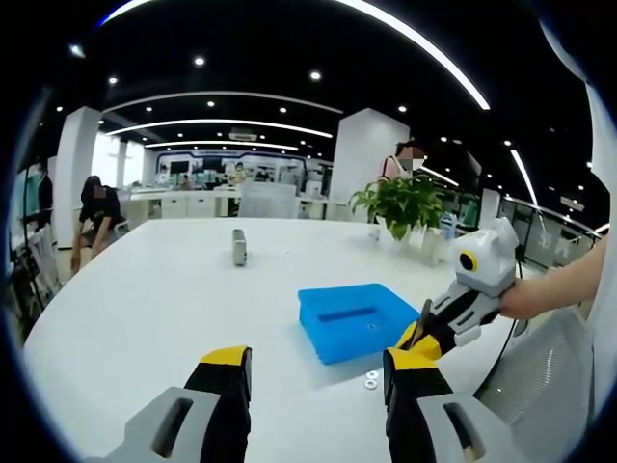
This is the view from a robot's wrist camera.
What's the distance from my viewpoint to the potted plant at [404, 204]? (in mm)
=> I'd say 657 mm.
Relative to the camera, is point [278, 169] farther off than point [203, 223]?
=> Yes.
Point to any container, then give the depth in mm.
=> [333, 339], 225 mm
